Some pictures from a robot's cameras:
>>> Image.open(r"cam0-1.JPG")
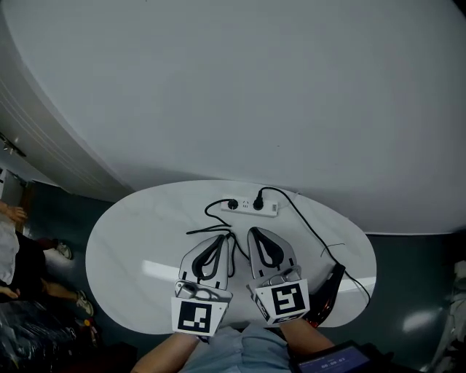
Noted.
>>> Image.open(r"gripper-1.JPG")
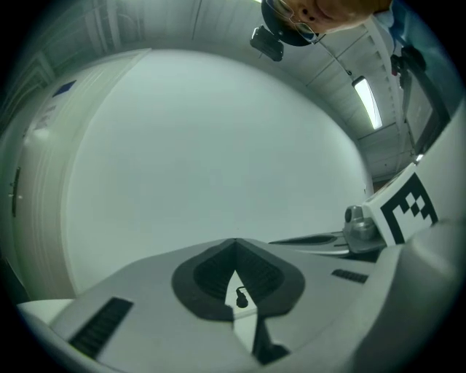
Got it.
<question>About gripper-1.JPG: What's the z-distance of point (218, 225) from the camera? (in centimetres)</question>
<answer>29.8</answer>
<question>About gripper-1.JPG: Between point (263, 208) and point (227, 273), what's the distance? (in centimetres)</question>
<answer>28.7</answer>
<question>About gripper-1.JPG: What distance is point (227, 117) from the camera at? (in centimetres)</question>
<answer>36.9</answer>
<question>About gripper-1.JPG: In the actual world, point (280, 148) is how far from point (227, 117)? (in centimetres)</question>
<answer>25.3</answer>
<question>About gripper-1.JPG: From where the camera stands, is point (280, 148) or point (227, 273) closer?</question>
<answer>point (227, 273)</answer>
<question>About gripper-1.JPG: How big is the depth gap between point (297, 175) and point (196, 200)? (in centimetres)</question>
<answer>15.3</answer>
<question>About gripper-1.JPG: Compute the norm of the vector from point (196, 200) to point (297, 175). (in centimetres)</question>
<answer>41.9</answer>
